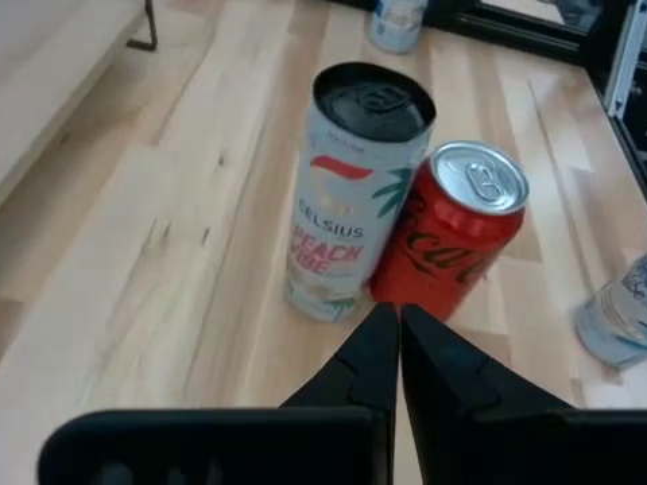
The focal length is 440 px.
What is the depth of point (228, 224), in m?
0.324
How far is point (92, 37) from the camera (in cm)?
34.5
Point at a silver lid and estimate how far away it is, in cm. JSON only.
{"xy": [477, 174], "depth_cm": 22.7}
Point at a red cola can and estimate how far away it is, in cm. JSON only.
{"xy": [463, 213], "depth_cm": 21.4}
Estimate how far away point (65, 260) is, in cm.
27.9
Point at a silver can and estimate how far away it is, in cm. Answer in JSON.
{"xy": [372, 113], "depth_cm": 18.7}
